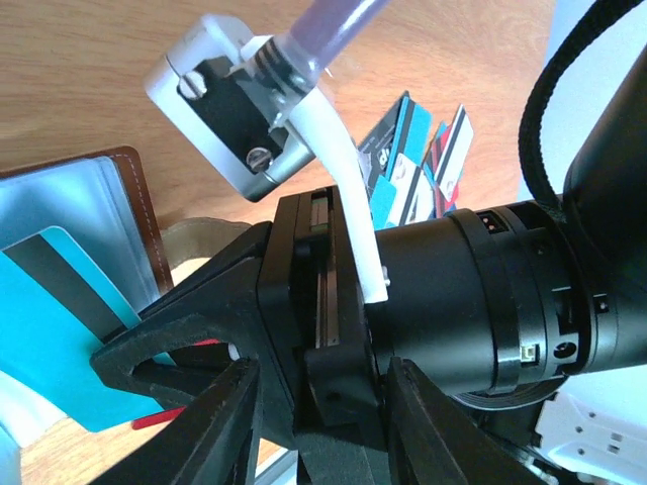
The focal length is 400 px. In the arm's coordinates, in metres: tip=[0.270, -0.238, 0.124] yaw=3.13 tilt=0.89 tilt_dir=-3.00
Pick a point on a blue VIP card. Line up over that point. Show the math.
Blue VIP card: at (62, 307)
Spot straight below the gripper: (296, 364)
Offset right in the image ≈ -0.028 m
Offset up in the image ≈ -0.001 m
Image right, in the arm's axes = (cos(yaw), sin(yaw)) = (cos(3.13), sin(3.13)) = (-1.000, 0.012)
Image up, in the arm's axes = (-sin(yaw), cos(yaw)) = (-0.012, -1.000)
Move = offset right · image right + offset up · image up = -0.028 · (-1.000, 0.012) + (-0.001) · (-0.012, -1.000) = (0.028, 0.001) m
New position = tip + move = (0.270, -0.238) + (0.028, 0.001) = (0.298, -0.237) m
Distance to move = √(0.028² + 0.001²) = 0.028 m
Lined up before moving (within 0.02 m)? 0.028 ≥ 0.02, so no
